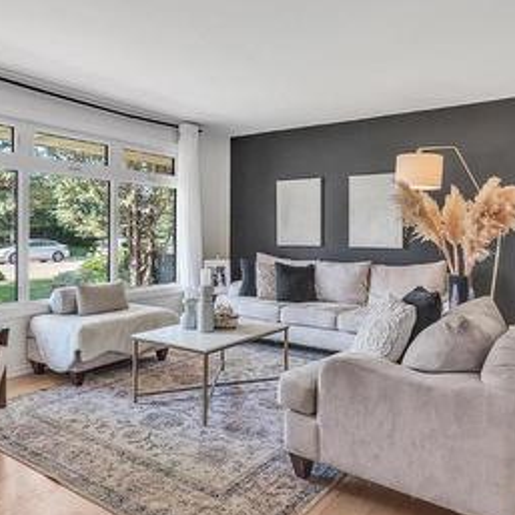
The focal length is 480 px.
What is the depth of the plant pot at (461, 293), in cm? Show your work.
Endpoints: (455, 274), (455, 307)
Actual size ≈ 26.2 cm
Apparent size = 307 − 274 = 33 px
Depth = focal length × actual size ÷ apparent size = 480 × 26.2 ÷ 33 = 381.1 cm
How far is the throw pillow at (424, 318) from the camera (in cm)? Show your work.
Endpoints: (412, 289), (412, 342)
Actual size ≈ 27.5 cm
Apparent size = 342 − 289 = 53 px
Depth = focal length × actual size ÷ apparent size = 480 × 27.5 ÷ 53 = 249.1 cm
